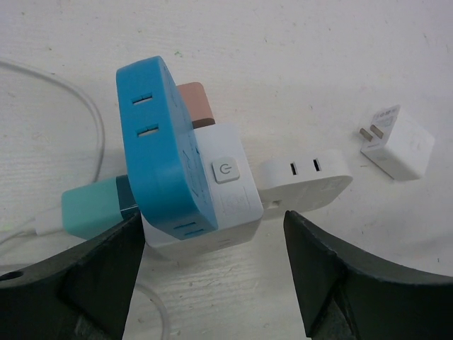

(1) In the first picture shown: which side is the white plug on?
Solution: right
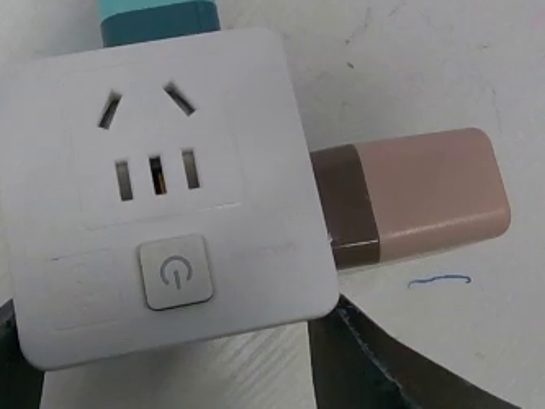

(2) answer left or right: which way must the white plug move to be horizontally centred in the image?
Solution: right
